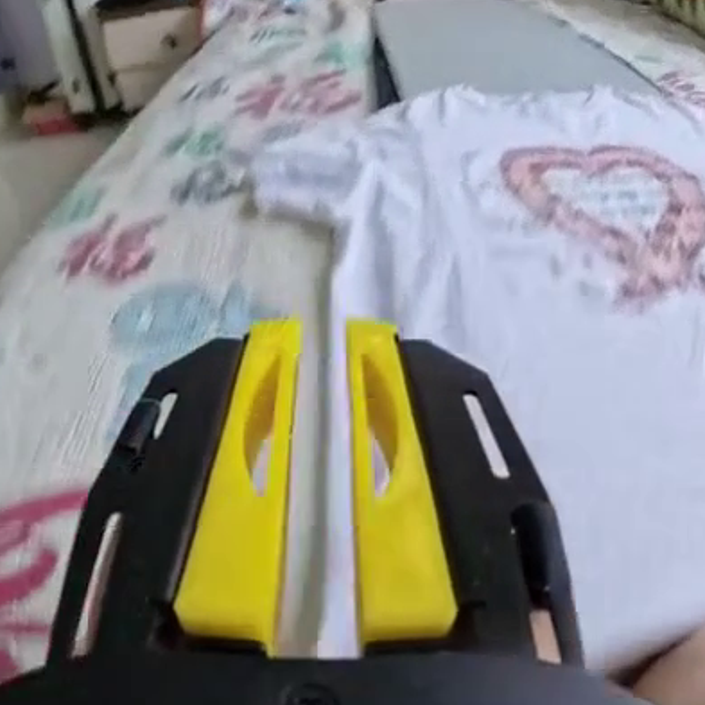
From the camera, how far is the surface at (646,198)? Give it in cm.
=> 74.2 cm, roughly.
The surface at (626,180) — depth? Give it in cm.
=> 78.0 cm.
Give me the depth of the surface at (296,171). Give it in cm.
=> It's about 83.7 cm away.
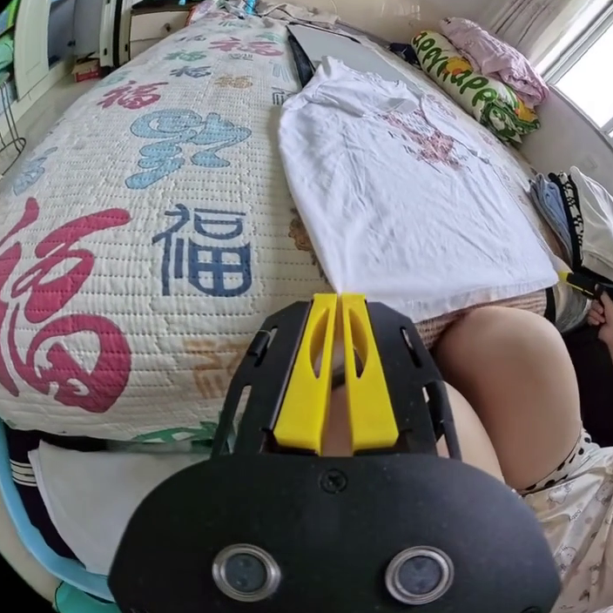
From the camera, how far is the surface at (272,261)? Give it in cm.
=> 30.5 cm, roughly.
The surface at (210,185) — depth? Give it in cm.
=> 32.9 cm.
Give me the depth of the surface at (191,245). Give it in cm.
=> It's about 27.8 cm away.
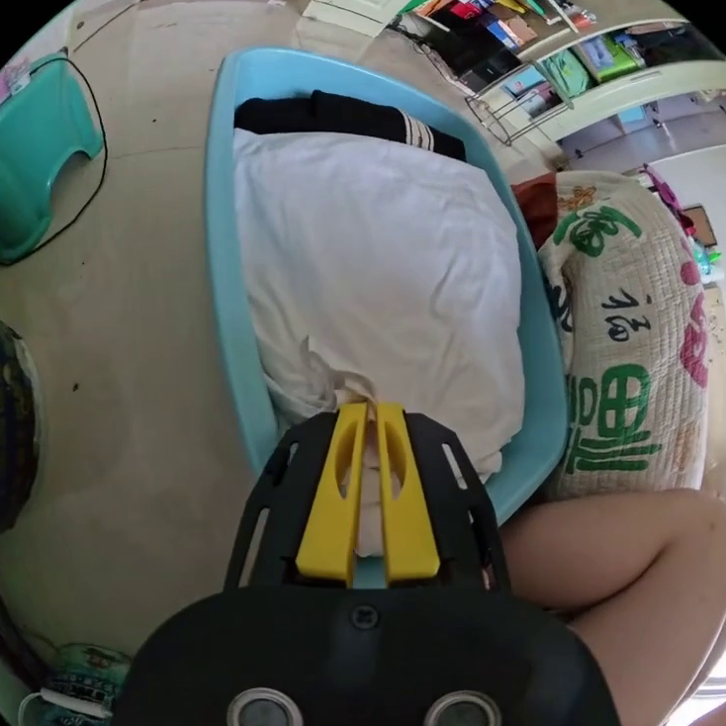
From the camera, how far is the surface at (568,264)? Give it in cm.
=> 52.5 cm, roughly.
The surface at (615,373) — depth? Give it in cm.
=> 44.4 cm.
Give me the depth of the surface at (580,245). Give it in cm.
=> It's about 48.6 cm away.
